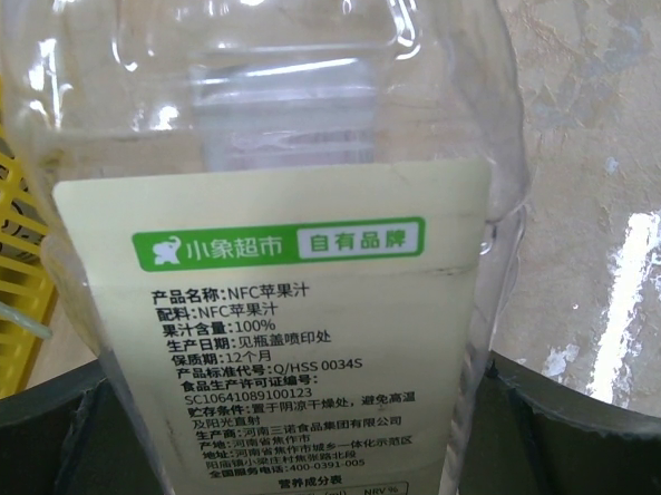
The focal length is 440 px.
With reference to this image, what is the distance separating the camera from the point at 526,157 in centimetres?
24.4

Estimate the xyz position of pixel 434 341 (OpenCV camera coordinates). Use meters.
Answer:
(0.015, 0.014, 0.064)

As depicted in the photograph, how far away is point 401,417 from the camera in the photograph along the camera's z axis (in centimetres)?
7.1

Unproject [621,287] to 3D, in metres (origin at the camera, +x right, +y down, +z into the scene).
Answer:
(0.144, 0.020, 0.210)

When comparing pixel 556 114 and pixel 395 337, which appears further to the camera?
pixel 556 114

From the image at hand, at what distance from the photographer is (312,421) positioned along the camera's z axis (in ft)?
0.231

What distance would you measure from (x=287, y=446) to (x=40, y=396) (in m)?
0.050

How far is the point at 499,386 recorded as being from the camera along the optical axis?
0.089 m

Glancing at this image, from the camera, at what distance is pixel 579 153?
0.235 metres

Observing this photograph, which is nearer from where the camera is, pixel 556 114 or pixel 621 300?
pixel 621 300

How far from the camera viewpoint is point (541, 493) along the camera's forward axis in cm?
7.0

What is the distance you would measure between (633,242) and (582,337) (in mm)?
55

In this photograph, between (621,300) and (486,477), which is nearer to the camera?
(486,477)

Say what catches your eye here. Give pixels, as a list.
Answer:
- clear bottle (288,320)

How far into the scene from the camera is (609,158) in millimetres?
229

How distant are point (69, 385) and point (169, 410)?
0.117 feet

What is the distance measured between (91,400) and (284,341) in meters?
0.050

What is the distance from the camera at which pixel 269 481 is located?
0.078 metres
